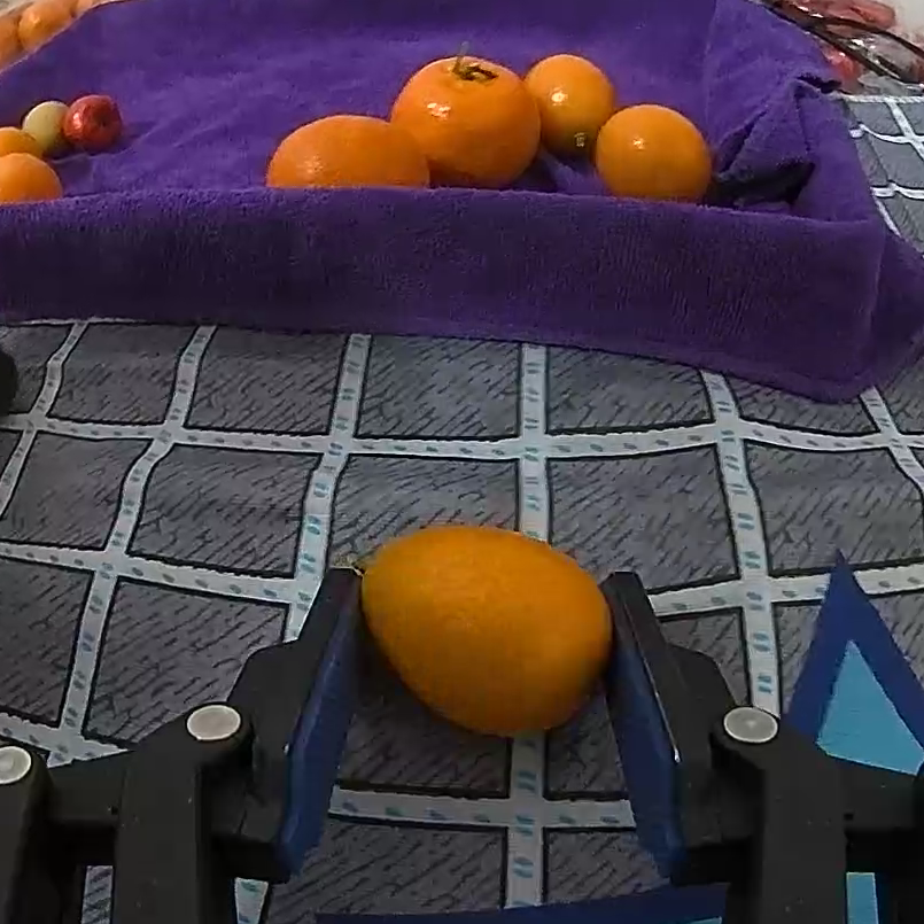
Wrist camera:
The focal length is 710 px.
Jaw opening for the oval orange fruit at (x=484, y=624)? Report lengths in millimetres. Just the number.
37
I need to know which is nearer the camera, the towel at (x=356, y=250) or the oval orange fruit at (x=484, y=624).
oval orange fruit
Q: distance between the oval orange fruit at (x=484, y=624) and the towel at (x=356, y=250)? Report lengths in millimetres. Just the number.
94
